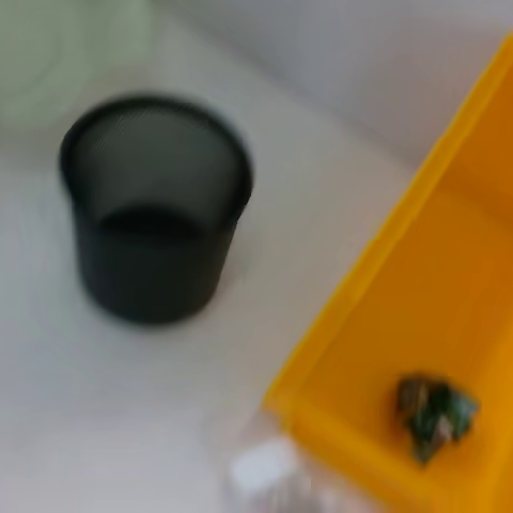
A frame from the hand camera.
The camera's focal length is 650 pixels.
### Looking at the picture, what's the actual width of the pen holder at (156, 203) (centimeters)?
7.9 cm

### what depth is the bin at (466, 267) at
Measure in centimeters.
40.3 cm

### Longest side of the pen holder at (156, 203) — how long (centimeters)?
11.5 cm

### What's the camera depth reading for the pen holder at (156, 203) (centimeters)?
37.3 cm

